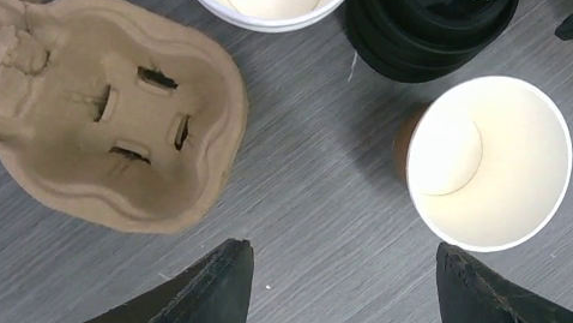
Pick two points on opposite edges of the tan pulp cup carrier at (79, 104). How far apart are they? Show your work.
True span ≈ 10.2 cm
Opposite edges: (41, 201), (122, 0)
Span in pixels = √((122 - 41)² + (201 - 0)²) = 217 px
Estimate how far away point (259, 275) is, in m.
0.320
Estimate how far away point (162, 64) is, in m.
0.240
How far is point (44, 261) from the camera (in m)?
0.298
